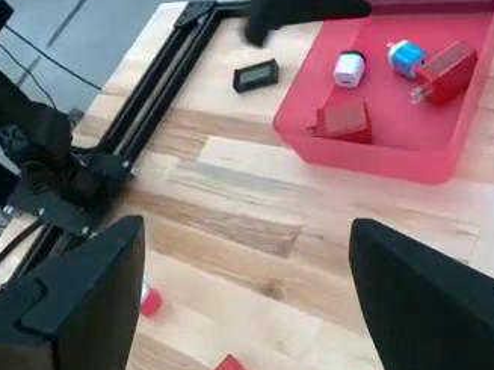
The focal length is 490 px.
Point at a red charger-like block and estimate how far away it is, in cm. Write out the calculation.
Pixel: (342, 120)
Edge pixels: (318, 122), (369, 122)
Size in the image = 369 - 318 = 51 px
True size ≈ 5.7 cm
Distance from the camera = focal length * true size / size in the image = 490 * 5.7 / 51 = 54.8 cm
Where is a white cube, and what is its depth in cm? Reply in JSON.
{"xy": [348, 70], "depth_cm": 58.4}
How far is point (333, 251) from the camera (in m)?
0.496
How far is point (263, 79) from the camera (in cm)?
68.0
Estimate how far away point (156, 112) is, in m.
0.754
